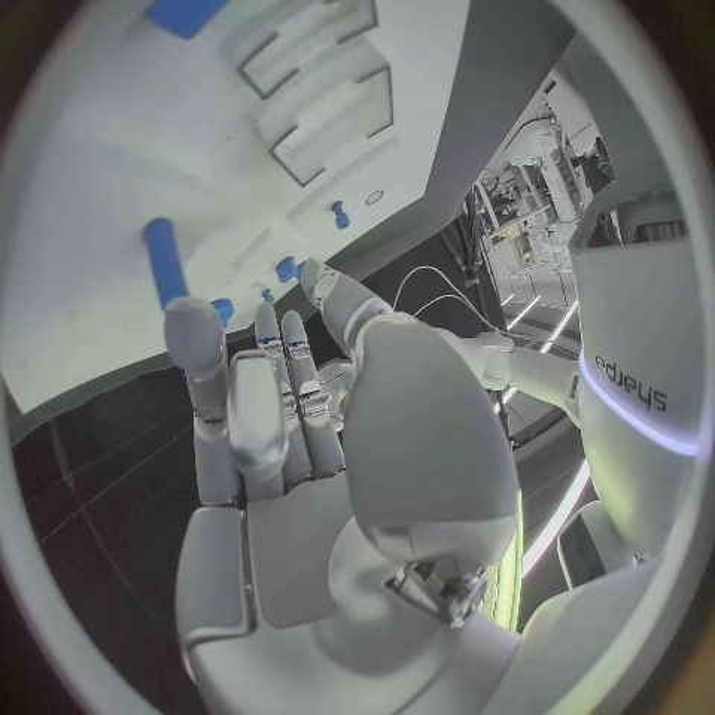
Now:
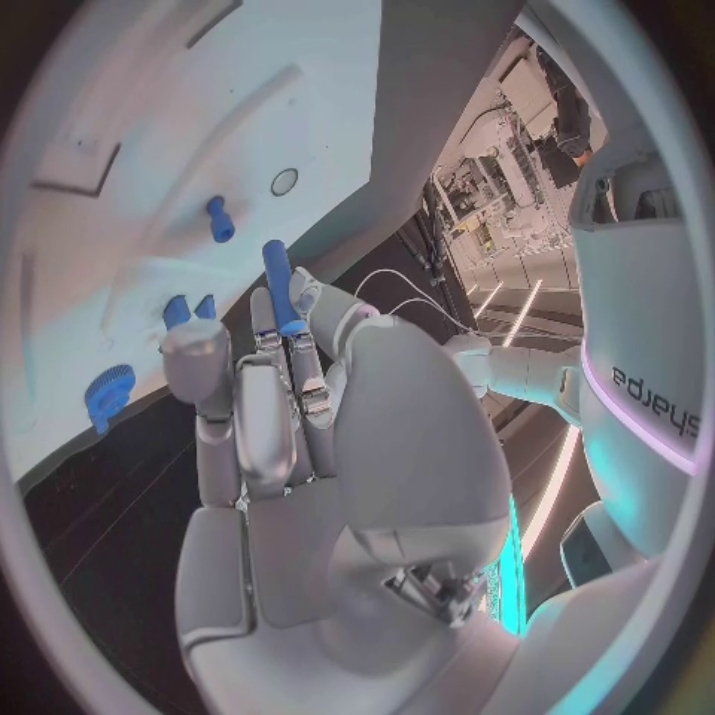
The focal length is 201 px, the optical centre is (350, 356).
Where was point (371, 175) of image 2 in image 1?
[425, 192]
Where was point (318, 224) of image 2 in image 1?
[382, 223]
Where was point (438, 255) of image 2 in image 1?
[475, 259]
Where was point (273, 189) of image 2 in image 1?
[367, 201]
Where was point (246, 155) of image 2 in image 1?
[361, 182]
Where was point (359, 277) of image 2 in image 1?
[402, 270]
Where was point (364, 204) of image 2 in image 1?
[416, 212]
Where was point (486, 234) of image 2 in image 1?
[526, 245]
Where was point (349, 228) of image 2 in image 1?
[402, 228]
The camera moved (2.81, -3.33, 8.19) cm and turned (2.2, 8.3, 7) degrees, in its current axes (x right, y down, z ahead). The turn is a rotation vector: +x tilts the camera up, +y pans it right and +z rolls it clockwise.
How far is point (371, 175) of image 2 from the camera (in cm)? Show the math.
Match in image 1: (425, 192)
Lens distortion: too large to triangulate
Depth by eye ~ 19.6 cm
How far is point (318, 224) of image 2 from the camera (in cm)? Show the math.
Match in image 1: (382, 223)
Lens distortion: too large to triangulate
Depth by eye ~ 22.3 cm
